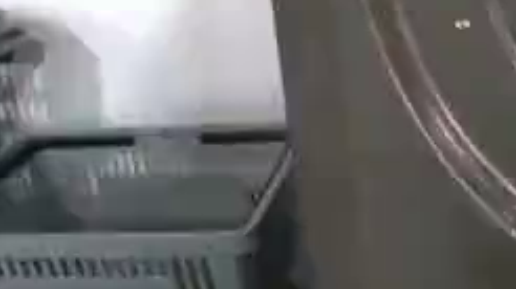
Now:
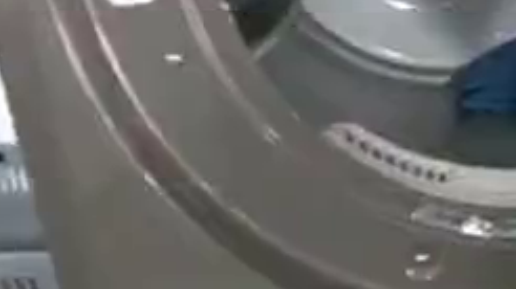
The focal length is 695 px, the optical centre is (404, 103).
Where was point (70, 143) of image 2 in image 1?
moved
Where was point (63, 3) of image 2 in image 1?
moved
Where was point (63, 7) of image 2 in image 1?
moved
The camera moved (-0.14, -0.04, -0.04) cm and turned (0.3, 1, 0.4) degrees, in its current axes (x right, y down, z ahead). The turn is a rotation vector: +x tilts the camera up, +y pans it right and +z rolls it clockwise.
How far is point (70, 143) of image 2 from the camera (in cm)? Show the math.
Match in image 1: it moved, so can't triangulate
Estimated depth: about 3.7 cm
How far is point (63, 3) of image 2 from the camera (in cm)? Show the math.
Match in image 1: it moved, so can't triangulate
Estimated depth: about 3.5 cm
